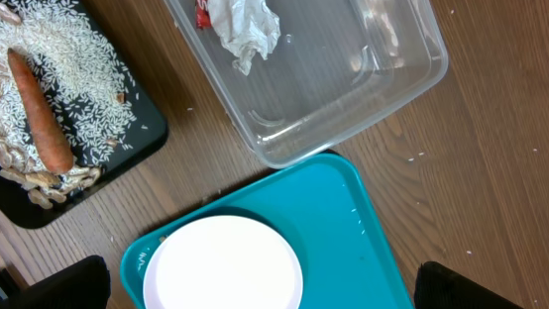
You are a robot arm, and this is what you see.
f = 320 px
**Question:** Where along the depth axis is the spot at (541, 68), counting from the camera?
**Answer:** 0.414m from the camera.

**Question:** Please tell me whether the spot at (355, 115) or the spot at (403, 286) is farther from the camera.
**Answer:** The farther one is the spot at (403, 286).

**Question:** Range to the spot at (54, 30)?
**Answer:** Close to 0.309m.

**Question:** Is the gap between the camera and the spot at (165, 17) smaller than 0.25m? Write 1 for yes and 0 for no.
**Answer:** 0

